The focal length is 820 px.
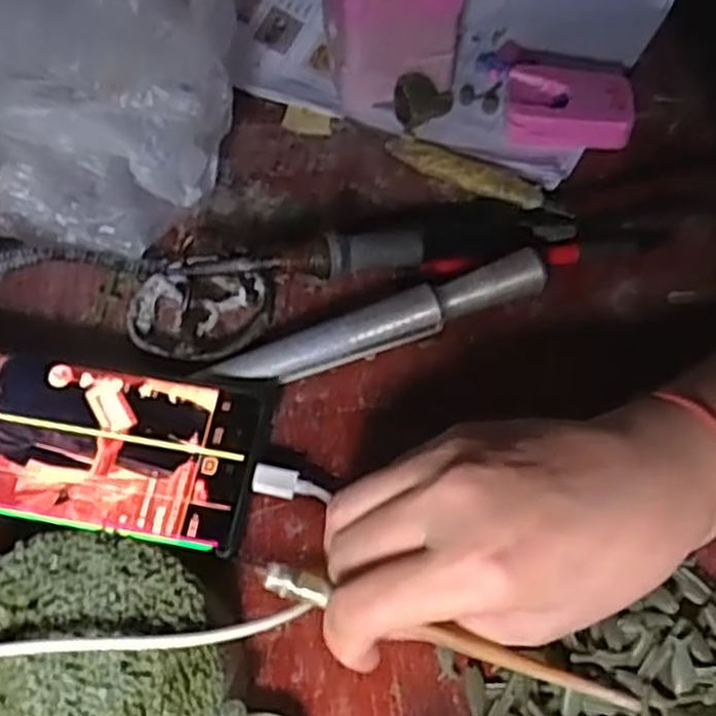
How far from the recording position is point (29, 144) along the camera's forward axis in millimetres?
407

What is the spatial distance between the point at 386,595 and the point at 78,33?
26.5 centimetres

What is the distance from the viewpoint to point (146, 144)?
42.7cm

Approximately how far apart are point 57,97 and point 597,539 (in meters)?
0.319

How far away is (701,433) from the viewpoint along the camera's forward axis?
0.282 metres

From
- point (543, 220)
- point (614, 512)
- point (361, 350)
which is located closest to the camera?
point (614, 512)

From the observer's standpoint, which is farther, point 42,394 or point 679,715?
point 42,394

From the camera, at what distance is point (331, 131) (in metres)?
0.507

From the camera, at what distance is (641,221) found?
0.448 meters

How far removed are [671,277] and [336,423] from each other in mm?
194

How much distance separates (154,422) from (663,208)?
29.4 centimetres

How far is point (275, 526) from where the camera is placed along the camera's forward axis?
0.345m

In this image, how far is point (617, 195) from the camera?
1.526ft

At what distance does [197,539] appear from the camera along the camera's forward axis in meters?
0.329

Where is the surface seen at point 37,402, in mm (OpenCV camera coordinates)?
(-138, 20, 357)

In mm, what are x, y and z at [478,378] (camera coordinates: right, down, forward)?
(60, 11, 405)

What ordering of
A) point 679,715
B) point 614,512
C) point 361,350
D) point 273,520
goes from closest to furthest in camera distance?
point 614,512 → point 679,715 → point 273,520 → point 361,350

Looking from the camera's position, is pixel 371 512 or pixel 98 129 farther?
pixel 98 129

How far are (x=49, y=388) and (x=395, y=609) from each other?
19.6 centimetres

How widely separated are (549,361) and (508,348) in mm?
22

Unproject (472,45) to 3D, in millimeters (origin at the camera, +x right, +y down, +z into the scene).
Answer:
(76, -203, 557)

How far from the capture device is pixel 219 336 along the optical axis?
40.8 centimetres

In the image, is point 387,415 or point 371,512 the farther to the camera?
point 387,415
